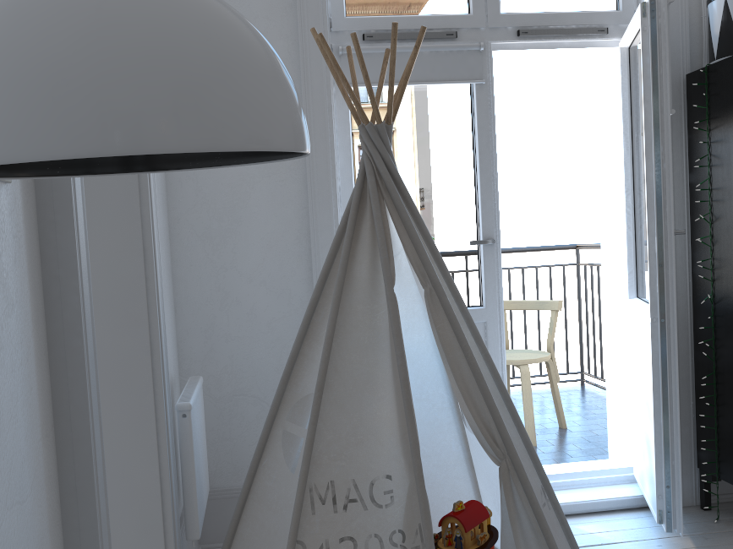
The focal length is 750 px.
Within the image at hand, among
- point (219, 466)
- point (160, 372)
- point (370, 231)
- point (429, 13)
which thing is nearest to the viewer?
point (160, 372)

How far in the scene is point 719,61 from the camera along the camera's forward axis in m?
2.70

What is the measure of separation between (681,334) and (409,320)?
1279 millimetres

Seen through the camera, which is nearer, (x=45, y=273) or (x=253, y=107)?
(x=253, y=107)

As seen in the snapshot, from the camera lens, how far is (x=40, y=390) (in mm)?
1003

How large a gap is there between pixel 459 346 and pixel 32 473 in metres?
1.25

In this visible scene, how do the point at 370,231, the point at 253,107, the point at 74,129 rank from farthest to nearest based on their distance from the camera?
the point at 370,231 > the point at 253,107 > the point at 74,129

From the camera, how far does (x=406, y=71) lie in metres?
2.10

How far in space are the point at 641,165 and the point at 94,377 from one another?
7.51ft

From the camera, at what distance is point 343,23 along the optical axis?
9.44 feet

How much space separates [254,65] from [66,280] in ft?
2.61

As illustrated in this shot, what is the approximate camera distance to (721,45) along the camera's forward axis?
271cm

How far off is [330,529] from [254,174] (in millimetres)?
1364

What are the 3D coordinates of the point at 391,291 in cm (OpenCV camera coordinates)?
(6, 5, 195)

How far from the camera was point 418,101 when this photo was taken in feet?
9.66

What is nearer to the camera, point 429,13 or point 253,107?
point 253,107

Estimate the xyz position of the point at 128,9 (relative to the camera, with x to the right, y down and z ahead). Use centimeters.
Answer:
(-11, -12, 33)

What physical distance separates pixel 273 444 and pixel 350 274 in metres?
0.54

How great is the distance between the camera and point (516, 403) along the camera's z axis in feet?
15.8

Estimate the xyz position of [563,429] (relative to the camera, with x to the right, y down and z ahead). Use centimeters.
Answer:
(108, 85, 413)

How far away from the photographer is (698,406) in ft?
9.60

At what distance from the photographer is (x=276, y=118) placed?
366 mm
